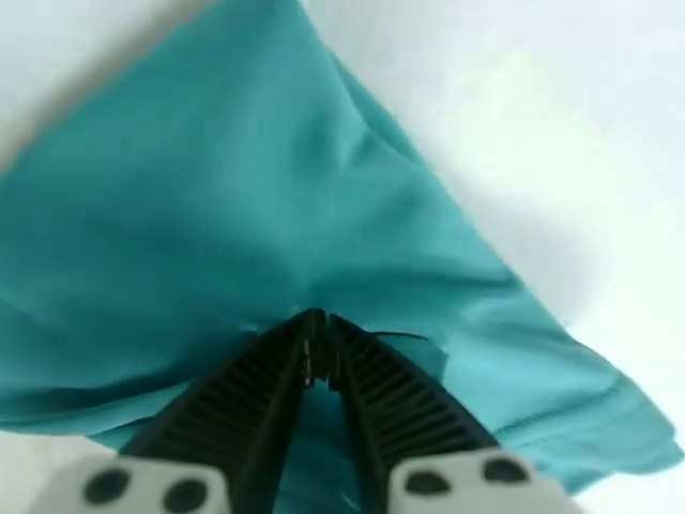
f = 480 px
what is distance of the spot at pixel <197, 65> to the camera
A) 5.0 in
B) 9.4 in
A
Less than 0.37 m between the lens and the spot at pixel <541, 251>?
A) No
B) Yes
B
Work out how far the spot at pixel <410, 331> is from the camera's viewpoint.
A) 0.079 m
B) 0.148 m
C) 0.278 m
B
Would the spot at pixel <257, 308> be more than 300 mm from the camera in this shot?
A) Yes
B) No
B
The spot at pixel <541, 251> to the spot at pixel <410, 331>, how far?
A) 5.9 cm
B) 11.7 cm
A
